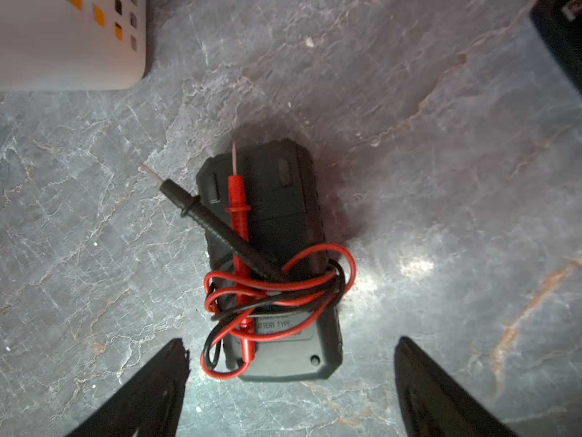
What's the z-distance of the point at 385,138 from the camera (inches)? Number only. 5.5
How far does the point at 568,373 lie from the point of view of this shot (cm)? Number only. 14.6
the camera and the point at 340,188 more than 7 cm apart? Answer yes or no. yes
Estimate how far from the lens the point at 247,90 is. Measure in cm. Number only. 14.8
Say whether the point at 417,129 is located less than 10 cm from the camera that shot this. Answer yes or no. no
